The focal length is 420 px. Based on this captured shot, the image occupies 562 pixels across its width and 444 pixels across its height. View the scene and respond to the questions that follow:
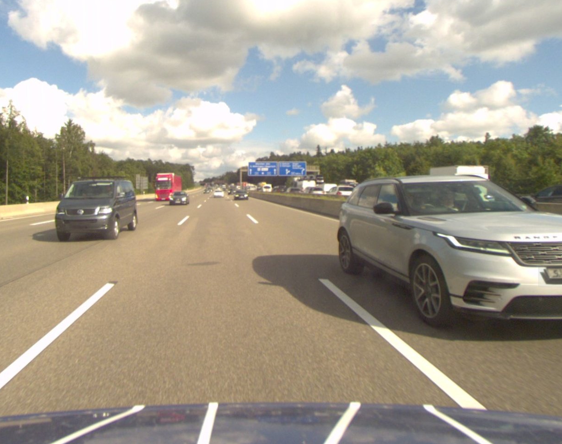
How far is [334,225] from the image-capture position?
813cm

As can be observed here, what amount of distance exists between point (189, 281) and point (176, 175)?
56425 millimetres

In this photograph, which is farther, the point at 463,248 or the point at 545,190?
the point at 545,190

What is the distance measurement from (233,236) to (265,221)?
20.2ft

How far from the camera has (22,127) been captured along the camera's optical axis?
6932cm

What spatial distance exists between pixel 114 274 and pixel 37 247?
5721mm

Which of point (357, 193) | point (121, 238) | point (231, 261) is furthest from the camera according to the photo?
point (121, 238)

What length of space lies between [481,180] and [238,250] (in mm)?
25381

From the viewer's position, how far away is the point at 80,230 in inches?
473

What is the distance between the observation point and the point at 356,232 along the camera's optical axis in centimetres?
712

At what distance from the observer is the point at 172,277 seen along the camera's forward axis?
7.88m

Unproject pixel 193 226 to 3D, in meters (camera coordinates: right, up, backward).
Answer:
(-4.09, -0.18, -18.56)

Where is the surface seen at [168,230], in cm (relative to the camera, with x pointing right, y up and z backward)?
(-468, -36, -1655)

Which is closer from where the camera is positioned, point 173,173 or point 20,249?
point 20,249

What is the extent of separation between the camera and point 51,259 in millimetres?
9643

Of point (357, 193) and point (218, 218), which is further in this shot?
point (218, 218)

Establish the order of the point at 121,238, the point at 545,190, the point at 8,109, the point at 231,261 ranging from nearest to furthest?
the point at 231,261 < the point at 121,238 < the point at 545,190 < the point at 8,109

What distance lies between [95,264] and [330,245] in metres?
5.27

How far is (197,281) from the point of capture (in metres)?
7.56

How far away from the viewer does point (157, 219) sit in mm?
22774

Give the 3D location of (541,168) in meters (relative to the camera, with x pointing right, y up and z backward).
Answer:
(27.20, 6.00, -49.98)

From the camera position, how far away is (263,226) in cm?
1762

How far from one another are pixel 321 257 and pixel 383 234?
3371 millimetres
